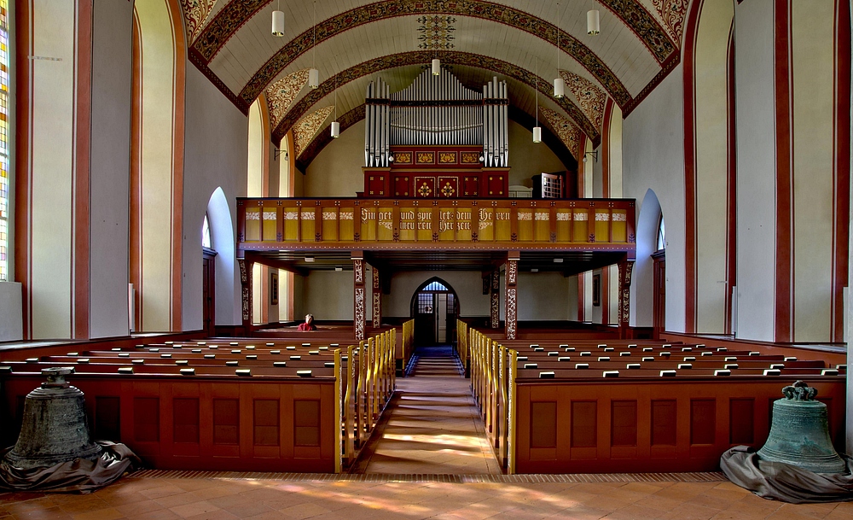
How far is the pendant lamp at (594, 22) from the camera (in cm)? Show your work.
Endpoints: (593, 9), (593, 35)
Actual span ≈ 39.5 cm
Span in pixels = 35 − 9 = 26 px
Focal length ≈ 610 px
Depth = focal length × actual span / span in pixels = 610 × 39.5 / 26 = 926.7 cm
